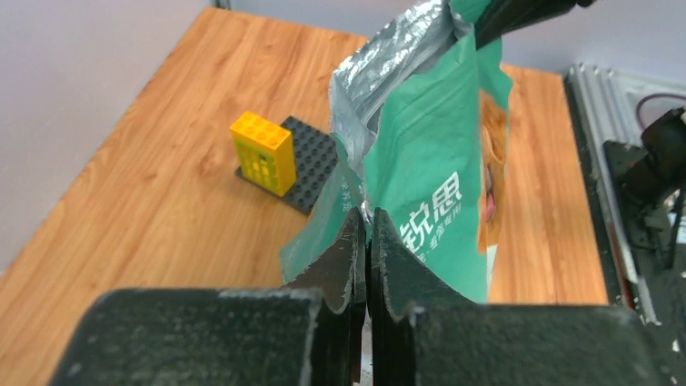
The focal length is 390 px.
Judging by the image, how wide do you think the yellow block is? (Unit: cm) 8.5
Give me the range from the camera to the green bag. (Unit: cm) 16.3
